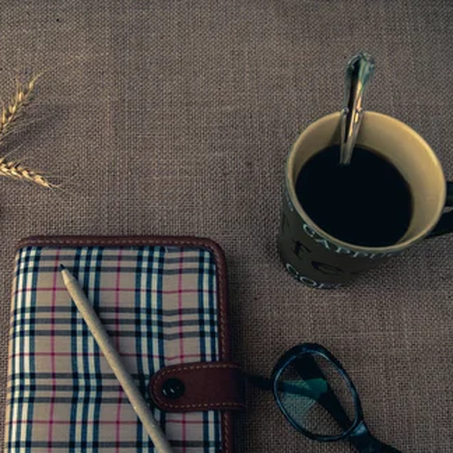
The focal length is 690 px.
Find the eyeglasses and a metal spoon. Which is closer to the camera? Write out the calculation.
Eyeglasses: pixel (341, 418), depth: about 41.9 cm
Metal spoon: pixel (354, 104), depth: about 34.0 cm
Compare the depths: 34.0 < 41.9
Answer: metal spoon
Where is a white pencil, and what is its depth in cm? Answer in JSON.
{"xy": [141, 407], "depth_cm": 38.5}
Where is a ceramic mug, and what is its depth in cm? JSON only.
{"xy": [414, 169], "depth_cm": 36.2}
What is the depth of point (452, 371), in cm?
43.0
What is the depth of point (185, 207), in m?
0.45
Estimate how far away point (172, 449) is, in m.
0.39
